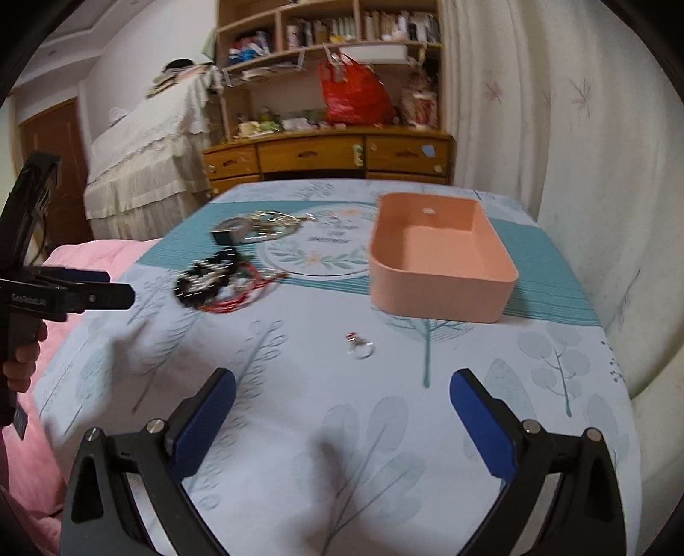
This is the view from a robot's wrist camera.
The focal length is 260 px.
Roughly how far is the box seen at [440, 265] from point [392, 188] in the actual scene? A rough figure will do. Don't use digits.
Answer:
two hundred sixty-nine millimetres
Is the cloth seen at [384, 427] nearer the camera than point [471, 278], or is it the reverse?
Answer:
the cloth seen at [384, 427]
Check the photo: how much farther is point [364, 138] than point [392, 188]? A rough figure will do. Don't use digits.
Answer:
four hundred thirty-four millimetres
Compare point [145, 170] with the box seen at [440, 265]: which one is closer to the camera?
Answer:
the box seen at [440, 265]
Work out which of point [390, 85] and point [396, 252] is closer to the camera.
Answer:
point [396, 252]
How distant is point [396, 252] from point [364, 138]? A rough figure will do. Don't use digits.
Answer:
eight hundred forty-three millimetres
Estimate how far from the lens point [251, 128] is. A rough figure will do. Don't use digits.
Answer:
one thousand fifty-eight millimetres
